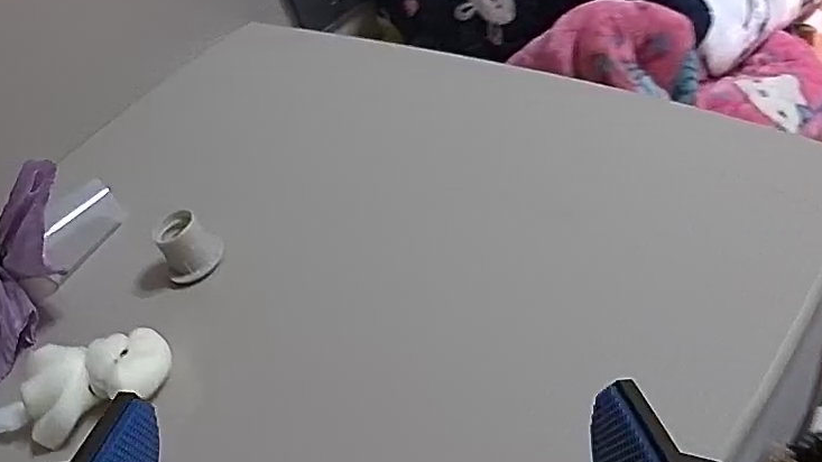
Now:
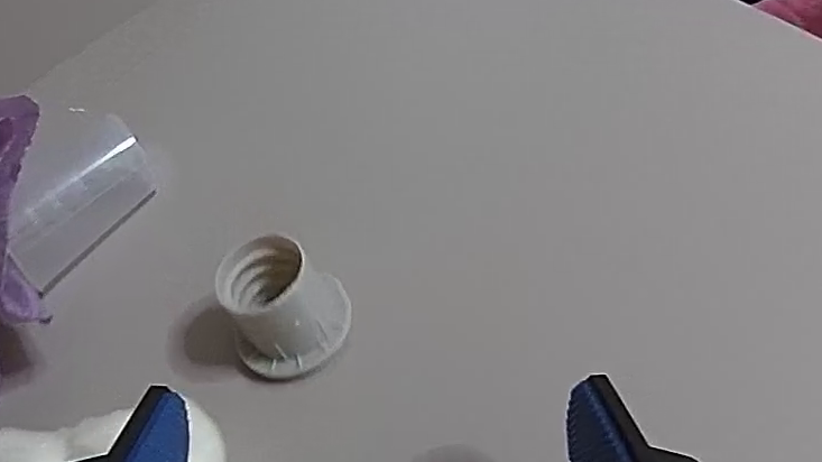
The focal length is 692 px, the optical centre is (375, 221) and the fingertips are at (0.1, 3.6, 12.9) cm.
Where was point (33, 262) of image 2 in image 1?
[52, 264]
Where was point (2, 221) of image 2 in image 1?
[41, 227]
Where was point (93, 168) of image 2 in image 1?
[84, 208]
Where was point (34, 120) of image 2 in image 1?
[54, 172]
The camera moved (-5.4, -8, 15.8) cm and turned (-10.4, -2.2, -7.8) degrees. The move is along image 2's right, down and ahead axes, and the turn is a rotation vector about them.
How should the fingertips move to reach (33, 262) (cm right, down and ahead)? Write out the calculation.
In image 1: (52, 264)
Lens distortion: noticeable, but triangulation still works here
Without the rotation = (52, 264) rotated by (10.4, 2.2, 7.8) degrees = (86, 96)
Disparity in y = 96 − 262 = -166 px
Pixels from centre = 96 − 221 = -125 px
Depth = (focal length × move down − pixels from centre × move ahead) ÷ disparity = (692 × (-8) − (-125) × 15.8) ÷ (-166) = (-5536 − (-1975)) ÷ (-166) = -3561 ÷ (-166) = 21.5 cm
Right of the camera ≈ -11.7 cm
Down from the camera ≈ 1.4 cm
Offset = (right, down, depth) − fingertips = (-11.7, 1.4, 21.5) − (0.1, 3.6, 12.9) = (-11.8, -2.2, 8.6) cm
Would closing now pinch that exact spot? no
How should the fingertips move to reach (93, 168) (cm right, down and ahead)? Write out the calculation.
In image 1: (84, 208)
Lens distortion: noticeable, but triangulation still works here
Without the rotation = (84, 208) rotated by (10.4, 2.2, 7.8) degrees = (121, 44)
Disparity in y = 44 − 168 = -124 px
Pixels from centre = 44 − 221 = -177 px
Depth = (focal length × move down − pixels from centre × move ahead) ÷ disparity = (692 × (-8) − (-177) × 15.8) ÷ (-124) = (-5536 − (-2796.6)) ÷ (-124) = -2739.4 ÷ (-124) = 22.1 cm
Right of the camera ≈ -9.6 cm
Down from the camera ≈ -1.8 cm
Offset = (right, down, depth) − fingertips = (-9.6, -1.8, 22.1) − (0.1, 3.6, 12.9) = (-9.7, -5.4, 9.2) cm
Would closing now pinch that exact spot? no
